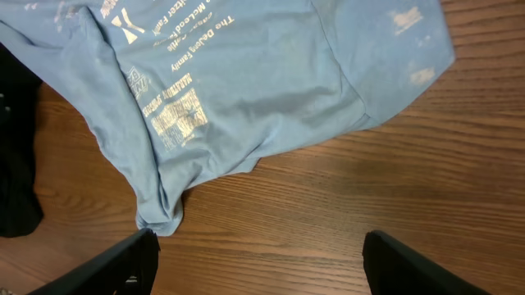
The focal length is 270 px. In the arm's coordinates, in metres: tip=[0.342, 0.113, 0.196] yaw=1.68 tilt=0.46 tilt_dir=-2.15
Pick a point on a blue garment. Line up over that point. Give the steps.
Blue garment: pixel (210, 84)
Going straight down, the gripper lands at: (330, 154)
Gap right in the image: about -0.150 m
Gap up in the image: about 0.077 m
Image right, in the arm's axes = (cos(yaw), sin(yaw)) = (cos(1.68), sin(1.68)) = (-0.109, 0.994)
Image up, in the arm's axes = (-sin(yaw), cos(yaw)) = (-0.994, -0.109)
Move = gap right * image right + gap up * image up = -0.150 * (-0.109, 0.994) + 0.077 * (-0.994, -0.109) = (-0.060, -0.157) m
New position = tip + move = (0.342, 0.113) + (-0.060, -0.157) = (0.282, -0.044) m
Distance to move = sqrt((-0.060)^2 + (-0.157)^2) = 0.168 m
Lined up before the move (within 0.02 m)? 0.168 >= 0.02, so no
